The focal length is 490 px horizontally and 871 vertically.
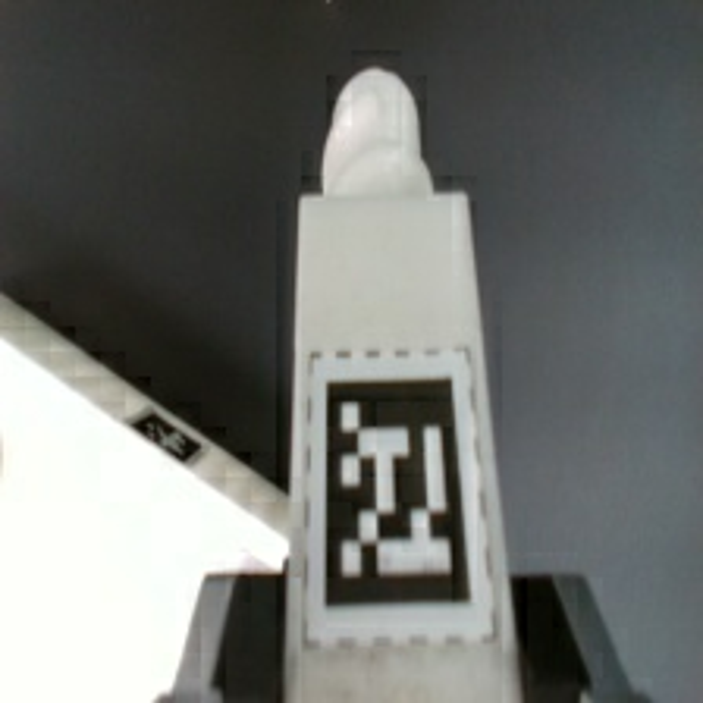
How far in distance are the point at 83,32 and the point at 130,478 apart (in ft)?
0.319

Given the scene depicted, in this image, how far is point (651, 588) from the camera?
0.623 feet

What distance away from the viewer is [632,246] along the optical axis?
0.619ft

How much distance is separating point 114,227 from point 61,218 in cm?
2.1

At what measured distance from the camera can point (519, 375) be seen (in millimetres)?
190

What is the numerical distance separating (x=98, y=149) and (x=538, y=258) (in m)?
0.169

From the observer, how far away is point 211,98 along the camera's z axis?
0.190 metres

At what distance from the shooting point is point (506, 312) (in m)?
0.190

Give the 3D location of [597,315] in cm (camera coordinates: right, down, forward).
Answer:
(9.2, -0.7, 18.9)

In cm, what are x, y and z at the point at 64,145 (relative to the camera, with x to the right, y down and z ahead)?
(-11.2, -4.3, 19.0)

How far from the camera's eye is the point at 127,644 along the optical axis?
0.627 feet

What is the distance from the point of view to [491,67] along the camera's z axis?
0.189m

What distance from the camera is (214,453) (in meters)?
0.184

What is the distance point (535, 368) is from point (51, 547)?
0.189m

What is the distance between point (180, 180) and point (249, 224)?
1.09 inches

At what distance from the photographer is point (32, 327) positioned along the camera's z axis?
0.181 metres

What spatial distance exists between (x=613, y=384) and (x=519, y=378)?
36mm

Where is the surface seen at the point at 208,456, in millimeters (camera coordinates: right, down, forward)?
(-53, 22, 179)
